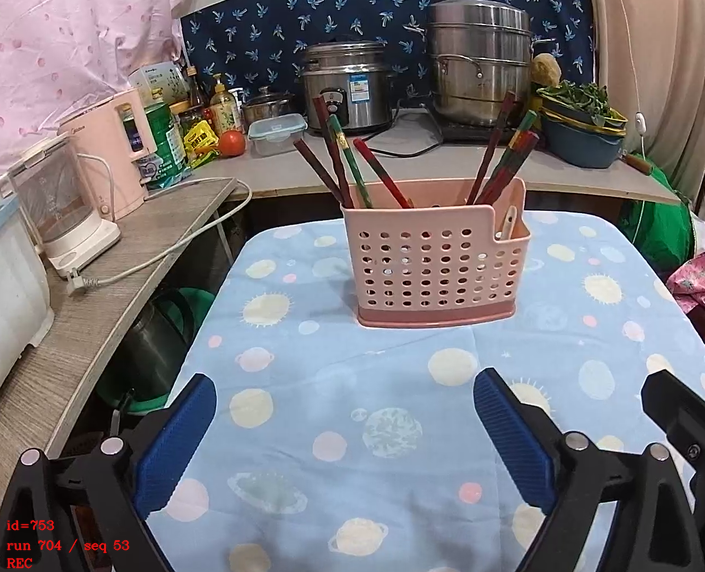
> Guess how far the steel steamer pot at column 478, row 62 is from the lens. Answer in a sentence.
Relative to the camera, the steel steamer pot at column 478, row 62 sits at a depth of 23 inches.
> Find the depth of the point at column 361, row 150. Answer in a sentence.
The camera is separated from the point at column 361, row 150 by 10 inches.
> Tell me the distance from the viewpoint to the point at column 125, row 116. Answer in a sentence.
The point at column 125, row 116 lies at roughly 20 inches from the camera.
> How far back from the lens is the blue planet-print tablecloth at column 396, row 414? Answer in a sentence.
The range from the camera to the blue planet-print tablecloth at column 396, row 414 is 11 inches.
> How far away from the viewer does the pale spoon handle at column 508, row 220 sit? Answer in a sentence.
The camera is separated from the pale spoon handle at column 508, row 220 by 13 inches.
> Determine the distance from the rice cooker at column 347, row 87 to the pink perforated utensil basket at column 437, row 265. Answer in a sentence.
A string stretched from the rice cooker at column 347, row 87 to the pink perforated utensil basket at column 437, row 265 would measure 25 inches.
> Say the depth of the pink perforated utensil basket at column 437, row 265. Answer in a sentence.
In camera coordinates, the pink perforated utensil basket at column 437, row 265 has a depth of 12 inches.
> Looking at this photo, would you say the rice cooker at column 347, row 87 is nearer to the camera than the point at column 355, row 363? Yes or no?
no
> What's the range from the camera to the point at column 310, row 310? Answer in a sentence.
From the viewpoint of this photo, the point at column 310, row 310 is 16 inches away.
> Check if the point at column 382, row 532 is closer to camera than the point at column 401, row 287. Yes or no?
yes
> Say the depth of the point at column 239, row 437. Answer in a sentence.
The estimated depth of the point at column 239, row 437 from the camera is 11 inches.
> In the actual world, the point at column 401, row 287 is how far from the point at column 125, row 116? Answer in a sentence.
A straight line from the point at column 401, row 287 to the point at column 125, row 116 would be 25 inches long.
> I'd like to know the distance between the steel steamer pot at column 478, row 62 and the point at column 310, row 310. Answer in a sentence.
The 3D distance between the steel steamer pot at column 478, row 62 and the point at column 310, row 310 comes to 26 inches.
